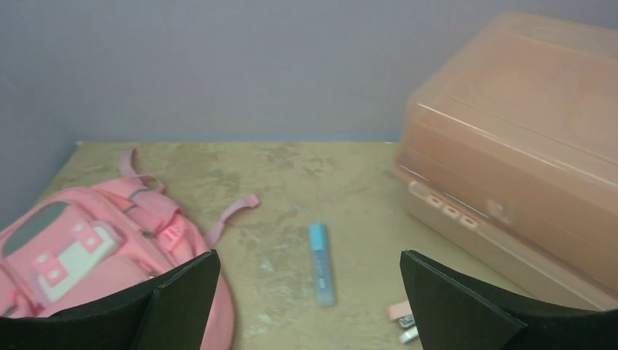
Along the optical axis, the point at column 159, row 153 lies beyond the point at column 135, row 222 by 7 in.
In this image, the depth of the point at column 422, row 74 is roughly 18 in.
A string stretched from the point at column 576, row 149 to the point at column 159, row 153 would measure 26 in.
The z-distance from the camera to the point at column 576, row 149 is 9 in.
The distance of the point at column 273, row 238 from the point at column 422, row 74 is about 13 in.
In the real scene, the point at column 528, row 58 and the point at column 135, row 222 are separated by 21 in, point to point.
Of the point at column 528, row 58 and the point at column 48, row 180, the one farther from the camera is the point at column 48, row 180.
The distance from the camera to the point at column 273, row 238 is 19 in.
